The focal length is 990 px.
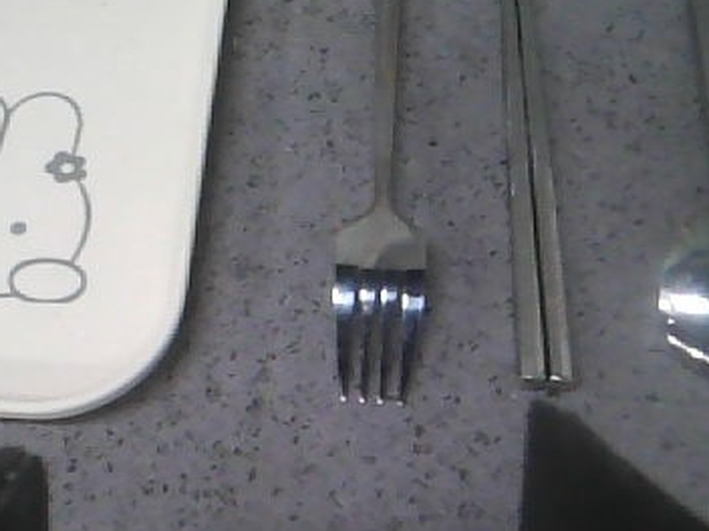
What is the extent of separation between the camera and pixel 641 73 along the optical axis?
311 millimetres

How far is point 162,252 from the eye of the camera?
0.268m

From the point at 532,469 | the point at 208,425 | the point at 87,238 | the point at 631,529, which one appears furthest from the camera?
the point at 87,238

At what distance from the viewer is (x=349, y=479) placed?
24.3cm

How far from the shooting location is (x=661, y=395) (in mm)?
258

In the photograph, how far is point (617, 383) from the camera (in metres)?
0.260

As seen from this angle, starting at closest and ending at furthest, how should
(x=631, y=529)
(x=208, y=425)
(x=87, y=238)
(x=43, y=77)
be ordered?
(x=631, y=529) → (x=208, y=425) → (x=87, y=238) → (x=43, y=77)

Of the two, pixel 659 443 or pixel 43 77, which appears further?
pixel 43 77

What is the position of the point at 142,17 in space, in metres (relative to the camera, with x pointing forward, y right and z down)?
(0.311, -0.068, -0.079)

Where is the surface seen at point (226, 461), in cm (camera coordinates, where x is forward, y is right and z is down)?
(24.3, -3.1, 4.8)

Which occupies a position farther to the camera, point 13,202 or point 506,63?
point 506,63

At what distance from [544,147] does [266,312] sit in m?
0.096

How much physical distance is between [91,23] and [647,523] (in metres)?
0.262

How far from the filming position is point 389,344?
258 millimetres

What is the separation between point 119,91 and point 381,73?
0.263 feet

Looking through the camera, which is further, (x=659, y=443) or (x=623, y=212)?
(x=623, y=212)

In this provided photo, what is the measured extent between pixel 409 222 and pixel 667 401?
8.1 cm

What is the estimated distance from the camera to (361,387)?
0.253 m

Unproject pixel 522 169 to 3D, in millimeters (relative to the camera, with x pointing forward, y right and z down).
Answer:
(290, 48, -28)

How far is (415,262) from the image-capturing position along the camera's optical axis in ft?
0.865

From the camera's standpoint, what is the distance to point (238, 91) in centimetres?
30.0

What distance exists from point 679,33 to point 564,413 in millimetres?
137

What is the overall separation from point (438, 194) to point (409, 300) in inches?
1.60
